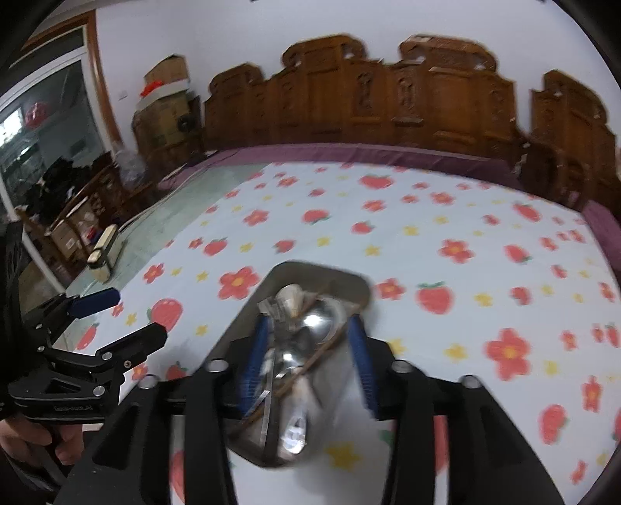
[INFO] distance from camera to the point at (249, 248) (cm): 41.4
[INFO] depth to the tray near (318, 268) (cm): 27.4
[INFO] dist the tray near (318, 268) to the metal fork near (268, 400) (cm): 15.4
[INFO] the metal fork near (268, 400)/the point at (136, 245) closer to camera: metal fork near (268, 400)
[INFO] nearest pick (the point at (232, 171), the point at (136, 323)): point at (136, 323)
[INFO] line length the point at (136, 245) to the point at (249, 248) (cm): 38.7
